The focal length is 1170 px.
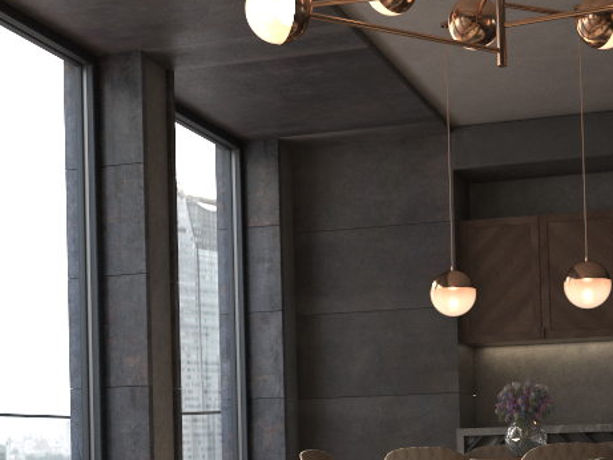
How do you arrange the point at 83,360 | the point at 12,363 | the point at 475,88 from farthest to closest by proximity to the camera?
the point at 475,88
the point at 83,360
the point at 12,363

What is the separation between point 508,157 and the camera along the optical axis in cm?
813

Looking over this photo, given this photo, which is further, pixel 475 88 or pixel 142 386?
pixel 475 88

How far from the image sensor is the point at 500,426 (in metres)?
8.32

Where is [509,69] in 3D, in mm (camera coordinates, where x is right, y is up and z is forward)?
(1210, 943, 7118)

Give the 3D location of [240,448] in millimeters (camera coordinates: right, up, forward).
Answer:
(-464, -1496, 8037)

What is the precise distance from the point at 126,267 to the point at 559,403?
3400mm

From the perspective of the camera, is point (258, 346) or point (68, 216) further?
point (258, 346)

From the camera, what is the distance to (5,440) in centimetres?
560

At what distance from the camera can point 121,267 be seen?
21.3ft

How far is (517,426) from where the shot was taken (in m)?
5.75

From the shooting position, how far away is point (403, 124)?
8084mm

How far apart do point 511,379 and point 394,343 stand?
918mm

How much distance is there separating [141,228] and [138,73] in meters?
0.83

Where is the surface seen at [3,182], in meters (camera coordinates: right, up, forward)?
(-1.43, 0.21, 5.85)

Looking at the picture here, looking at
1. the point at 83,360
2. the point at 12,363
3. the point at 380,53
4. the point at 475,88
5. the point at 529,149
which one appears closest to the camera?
the point at 12,363

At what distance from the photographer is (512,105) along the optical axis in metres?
7.83

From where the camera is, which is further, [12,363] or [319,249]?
[319,249]

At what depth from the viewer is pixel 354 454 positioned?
8172 millimetres

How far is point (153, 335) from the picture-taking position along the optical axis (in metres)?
6.50

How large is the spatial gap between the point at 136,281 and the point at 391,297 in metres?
2.37

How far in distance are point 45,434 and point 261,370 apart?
2.46m

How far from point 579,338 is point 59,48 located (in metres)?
3.84
